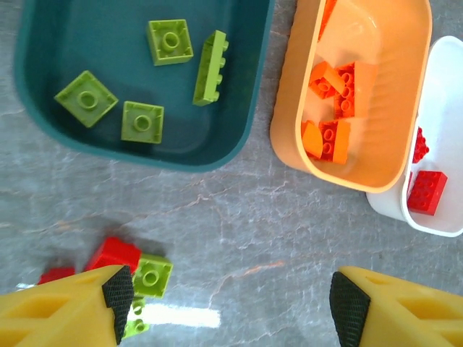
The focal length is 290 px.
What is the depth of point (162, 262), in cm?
25.4
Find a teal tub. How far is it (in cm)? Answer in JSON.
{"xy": [72, 36], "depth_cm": 22.9}
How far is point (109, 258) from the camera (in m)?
0.224
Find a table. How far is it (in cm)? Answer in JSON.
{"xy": [289, 238], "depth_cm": 34.1}
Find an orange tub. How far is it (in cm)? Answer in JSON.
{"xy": [391, 108], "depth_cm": 34.7}
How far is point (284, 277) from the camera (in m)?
0.342
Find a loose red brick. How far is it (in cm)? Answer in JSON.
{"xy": [114, 254], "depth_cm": 22.7}
